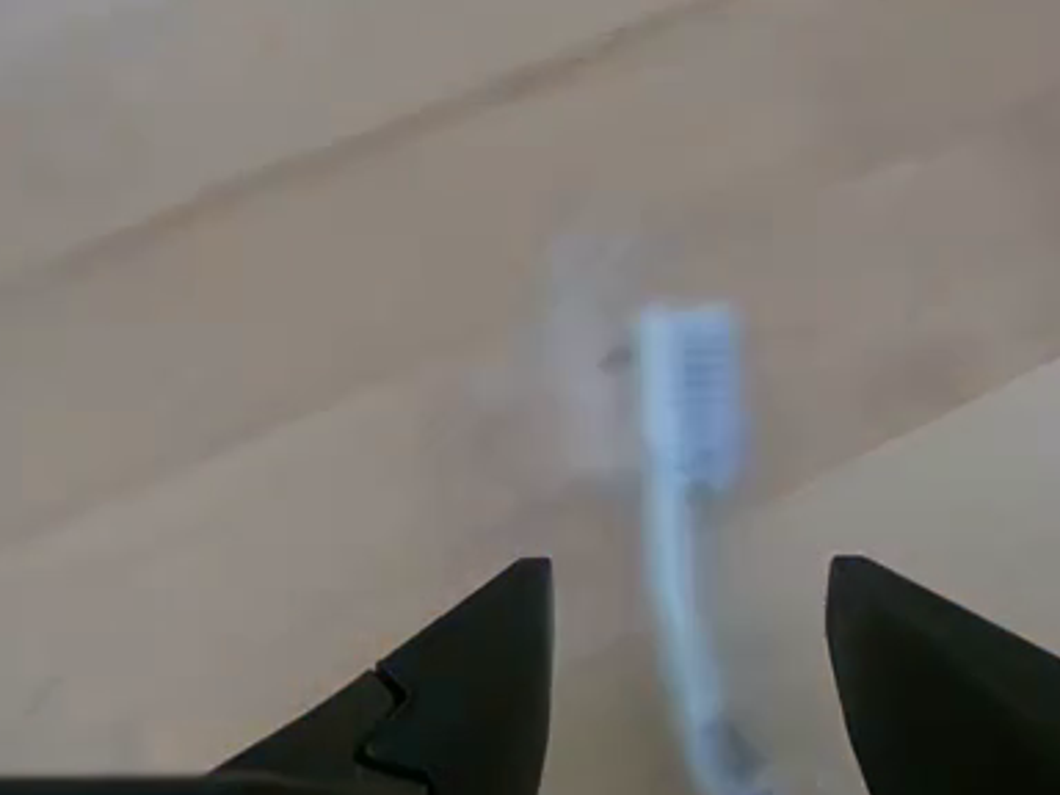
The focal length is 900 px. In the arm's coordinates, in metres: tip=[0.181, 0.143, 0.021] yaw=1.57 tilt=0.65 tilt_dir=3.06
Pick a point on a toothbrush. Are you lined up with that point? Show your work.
Toothbrush: at (685, 517)
Where the gripper would land if lowered straight down: (654, 616)
Error right in the picture ≈ 0.006 m
Error up in the picture ≈ 0.016 m
Picture right, in the arm's axes = (cos(yaw), sin(yaw)) = (cos(1.57), sin(1.57)) = (0.001, 1.000)
Picture up, in the arm's axes = (-sin(yaw), cos(yaw)) = (-1.000, 0.001)
Move = error right × picture right + error up × picture up = 0.006 × (0.001, 1.000) + 0.016 × (-1.000, 0.001) = (-0.016, 0.006) m
Target = tip + move = (0.181, 0.143) + (-0.016, 0.006) = (0.165, 0.149) m
Length of the move = √((-0.016)² + 0.006²) = 0.017 m
Lined up (within 0.02 m)? 0.017 < 0.02, so yes
